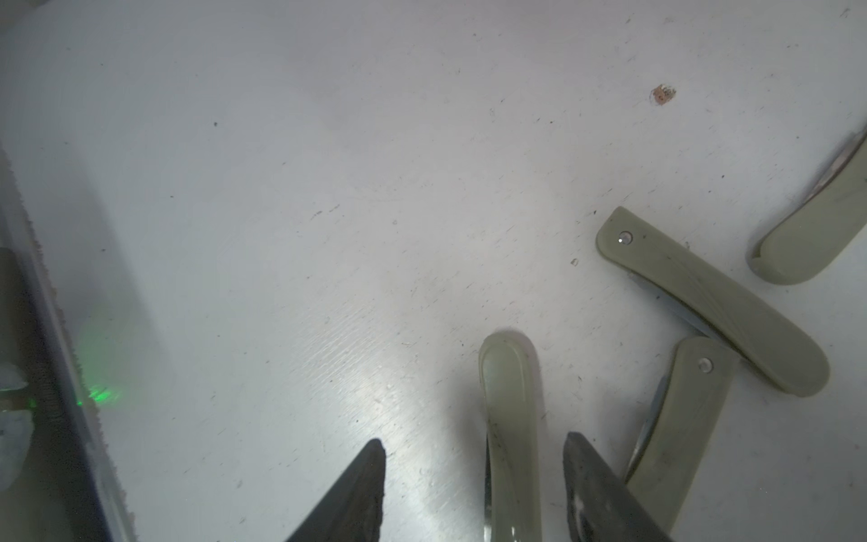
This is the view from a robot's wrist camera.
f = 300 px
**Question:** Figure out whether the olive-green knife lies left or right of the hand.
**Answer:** right

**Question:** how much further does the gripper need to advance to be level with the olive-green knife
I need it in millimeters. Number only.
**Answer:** 26

